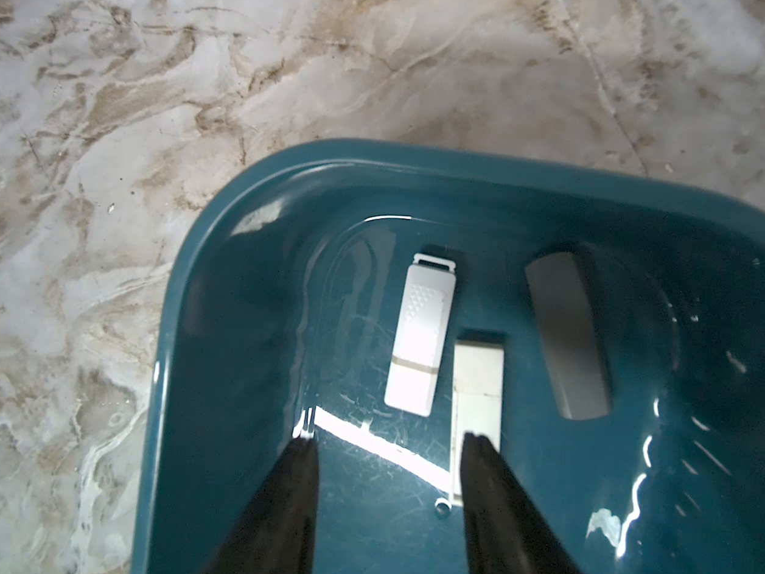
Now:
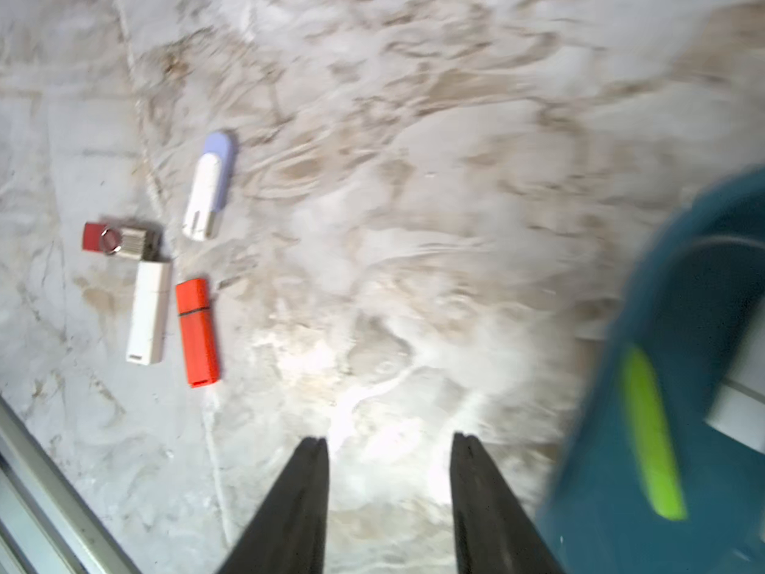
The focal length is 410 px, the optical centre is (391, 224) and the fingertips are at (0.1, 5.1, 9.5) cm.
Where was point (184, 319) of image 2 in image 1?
out of view
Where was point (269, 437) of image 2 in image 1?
[26, 519]
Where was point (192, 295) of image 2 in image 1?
out of view
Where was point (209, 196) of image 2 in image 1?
out of view
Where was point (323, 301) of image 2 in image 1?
[42, 366]
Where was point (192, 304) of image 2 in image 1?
out of view
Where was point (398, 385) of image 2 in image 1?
[130, 433]
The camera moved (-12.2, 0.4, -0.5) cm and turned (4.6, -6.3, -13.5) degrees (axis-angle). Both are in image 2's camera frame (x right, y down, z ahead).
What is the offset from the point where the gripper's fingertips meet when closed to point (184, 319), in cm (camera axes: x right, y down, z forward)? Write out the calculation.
Same point in image 1: out of view, so can't triangulate
Depth by eye ≈ 23.1 cm
Right of the camera ≈ -11.7 cm
Down from the camera ≈ 5.0 cm
Offset = (right, down, depth) − fingertips = (-11.7, 5.0, 23.1) − (0.1, 5.1, 9.5) = (-11.8, -0.1, 13.6) cm
Between the fingers? no
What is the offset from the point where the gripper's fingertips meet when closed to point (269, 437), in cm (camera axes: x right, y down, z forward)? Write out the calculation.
Same point in image 1: (26, 519)
Lens distortion: small
Without the rotation = (26, 519) rotated by (-4.6, 6.3, 13.5) degrees = (27, 453)
Parallax in x = 27 − 269 = -242 px
Pixels from centre = 27 − 391 = -364 px
Depth = (focal length × move right − pixels from centre × move ahead) ÷ parallax = (410 × (-12.2) − (-364) × (-0.5)) ÷ (-242) = (-5002 − 182) ÷ (-242) = -5184 ÷ (-242) = 21.4 cm
Right of the camera ≈ -6.4 cm
Down from the camera ≈ 10.4 cm
Offset = (right, down, depth) − fingertips = (-6.4, 10.4, 21.4) − (0.1, 5.1, 9.5) = (-6.5, 5.3, 11.9) cm
Between the fingers? no
